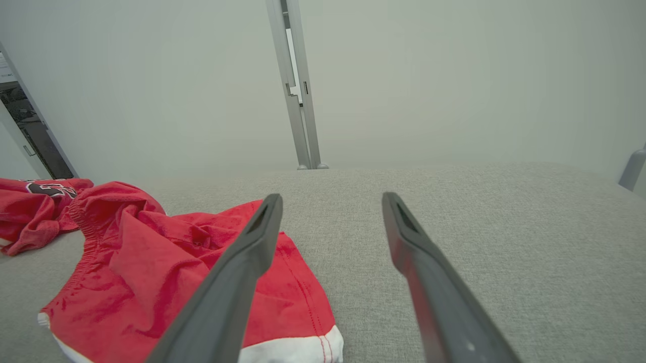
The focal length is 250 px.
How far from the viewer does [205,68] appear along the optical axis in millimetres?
743

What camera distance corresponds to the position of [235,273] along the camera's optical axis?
70mm

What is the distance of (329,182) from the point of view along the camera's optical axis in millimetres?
439

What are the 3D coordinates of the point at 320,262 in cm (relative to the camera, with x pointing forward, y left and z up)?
(27.1, 0.2, -8.9)

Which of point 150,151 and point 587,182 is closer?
point 587,182

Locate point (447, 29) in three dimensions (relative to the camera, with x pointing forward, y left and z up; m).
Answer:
(0.606, -0.308, 0.373)

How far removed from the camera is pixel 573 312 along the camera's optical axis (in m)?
0.19

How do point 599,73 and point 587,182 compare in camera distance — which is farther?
point 599,73

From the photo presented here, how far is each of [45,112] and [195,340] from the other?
1.36m

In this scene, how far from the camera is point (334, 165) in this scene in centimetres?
83.1

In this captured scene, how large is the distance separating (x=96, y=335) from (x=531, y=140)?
37.88 inches

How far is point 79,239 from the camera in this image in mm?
377

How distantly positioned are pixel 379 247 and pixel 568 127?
2.473 feet

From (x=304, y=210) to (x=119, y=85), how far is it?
865 millimetres

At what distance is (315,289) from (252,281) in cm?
16.7

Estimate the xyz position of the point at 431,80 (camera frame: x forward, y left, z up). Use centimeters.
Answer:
(66.5, -29.2, 26.8)

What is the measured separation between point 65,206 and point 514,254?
66.0cm

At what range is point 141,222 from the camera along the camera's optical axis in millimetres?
261

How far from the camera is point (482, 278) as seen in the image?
23.2 cm

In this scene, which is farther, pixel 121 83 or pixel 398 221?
pixel 121 83

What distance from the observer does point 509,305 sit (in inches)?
8.13

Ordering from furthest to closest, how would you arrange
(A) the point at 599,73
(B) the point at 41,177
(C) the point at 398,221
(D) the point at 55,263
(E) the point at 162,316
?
1. (B) the point at 41,177
2. (A) the point at 599,73
3. (D) the point at 55,263
4. (E) the point at 162,316
5. (C) the point at 398,221

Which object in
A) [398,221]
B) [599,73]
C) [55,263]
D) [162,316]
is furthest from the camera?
[599,73]
